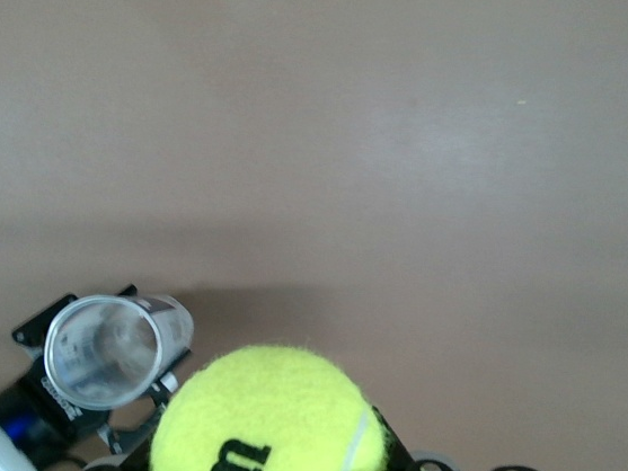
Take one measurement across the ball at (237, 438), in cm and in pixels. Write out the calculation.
Real span: about 6.1 cm
Edges: (153, 438), (387, 438)
Span in pixels = 387 - 153 = 234 px
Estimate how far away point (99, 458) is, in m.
0.523
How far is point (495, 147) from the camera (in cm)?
46.3
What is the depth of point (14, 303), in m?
0.501
